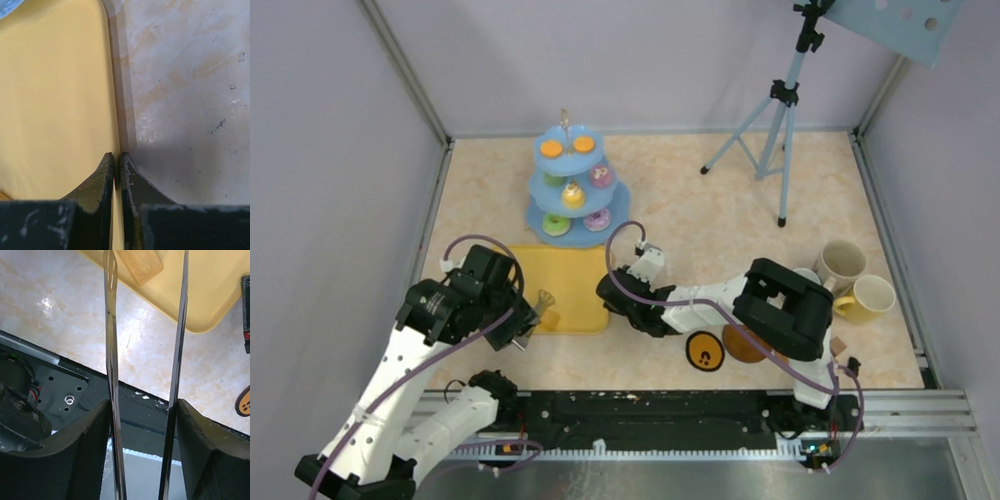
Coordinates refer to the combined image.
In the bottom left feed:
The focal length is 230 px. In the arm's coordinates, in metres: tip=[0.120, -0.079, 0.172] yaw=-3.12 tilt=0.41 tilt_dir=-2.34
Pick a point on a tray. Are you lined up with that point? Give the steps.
Tray: pixel (210, 286)
Where the gripper would land: (104, 320)
Gap right in the picture ≈ 0.141 m
Gap up in the picture ≈ 0.034 m
Picture right, in the arm's axes = (cos(yaw), sin(yaw)) = (cos(-3.12), sin(-3.12)) = (-1.000, -0.022)
Picture up, in the arm's axes = (-sin(yaw), cos(yaw)) = (0.022, -1.000)
Move = gap right × picture right + gap up × picture up = 0.141 × (-1.000, -0.022) + 0.034 × (0.022, -1.000) = (-0.140, -0.037) m
Target = tip + move = (0.120, -0.079) + (-0.140, -0.037) = (-0.020, -0.116) m
Length of the move = √((-0.140)² + (-0.037)²) = 0.145 m
Lined up (within 0.02 m)? 0.145 ≥ 0.02, so no
